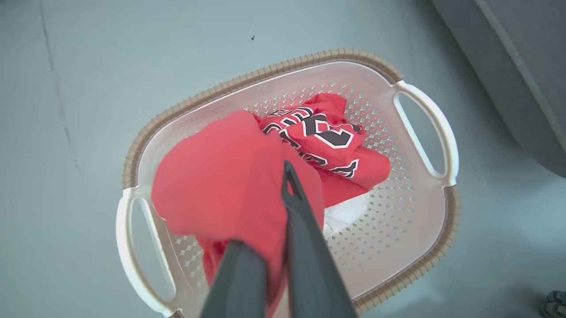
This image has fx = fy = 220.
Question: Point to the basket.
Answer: (274, 71)

